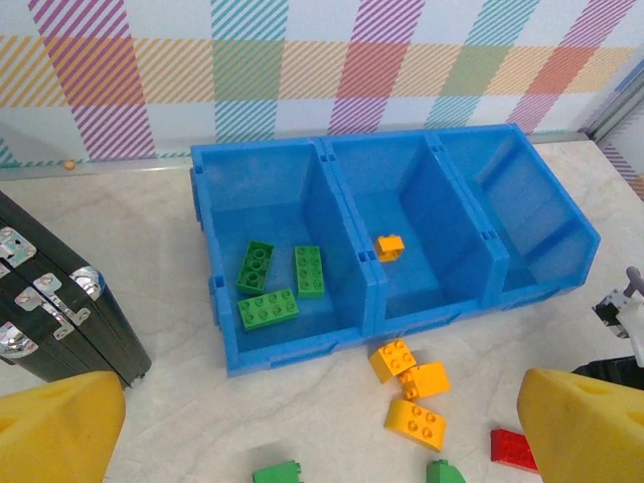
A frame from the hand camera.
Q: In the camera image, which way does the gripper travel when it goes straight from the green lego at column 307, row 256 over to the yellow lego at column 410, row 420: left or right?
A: Right.
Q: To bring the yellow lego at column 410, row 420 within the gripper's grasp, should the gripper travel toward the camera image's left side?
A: No.
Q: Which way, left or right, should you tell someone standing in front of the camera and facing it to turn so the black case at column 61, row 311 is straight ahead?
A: Right.
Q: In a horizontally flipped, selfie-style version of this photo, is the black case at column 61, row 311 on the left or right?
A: Right.
